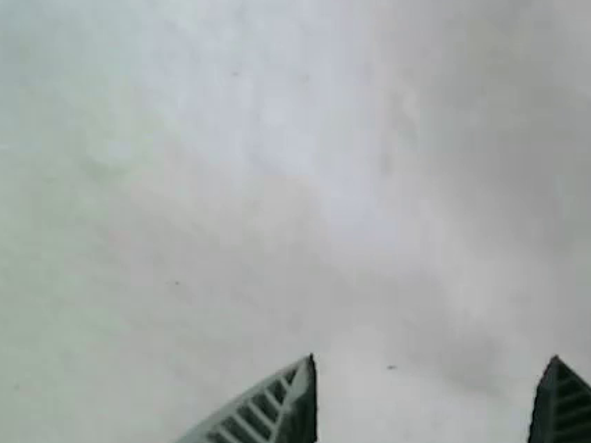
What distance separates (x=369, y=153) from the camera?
0.16 meters

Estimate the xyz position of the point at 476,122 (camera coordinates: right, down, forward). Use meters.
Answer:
(0.044, -0.024, 0.152)

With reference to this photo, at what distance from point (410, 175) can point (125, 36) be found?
0.08 metres

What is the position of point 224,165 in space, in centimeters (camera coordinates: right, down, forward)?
(-1.8, -1.4, 16.4)

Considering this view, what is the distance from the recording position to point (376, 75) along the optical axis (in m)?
0.16

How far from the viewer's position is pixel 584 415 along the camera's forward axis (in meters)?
0.10

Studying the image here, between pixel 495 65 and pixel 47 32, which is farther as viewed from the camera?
pixel 47 32

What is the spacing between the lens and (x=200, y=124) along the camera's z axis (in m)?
0.17

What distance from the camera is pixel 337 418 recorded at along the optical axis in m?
0.16

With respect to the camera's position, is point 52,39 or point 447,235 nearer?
point 447,235

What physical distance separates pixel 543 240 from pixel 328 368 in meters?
0.06

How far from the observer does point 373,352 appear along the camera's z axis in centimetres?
15.5

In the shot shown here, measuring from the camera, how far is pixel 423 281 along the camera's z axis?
0.15 metres

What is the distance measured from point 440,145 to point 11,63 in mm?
114

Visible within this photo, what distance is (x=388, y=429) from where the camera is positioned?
0.15 m

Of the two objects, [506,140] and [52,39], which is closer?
[506,140]

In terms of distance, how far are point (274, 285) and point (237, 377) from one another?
0.03 metres

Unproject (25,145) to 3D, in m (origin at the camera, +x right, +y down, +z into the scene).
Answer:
(-0.070, -0.020, 0.175)

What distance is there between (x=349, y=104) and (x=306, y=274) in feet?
0.14

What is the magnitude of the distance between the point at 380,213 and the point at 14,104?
100 mm

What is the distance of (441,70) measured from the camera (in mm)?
154
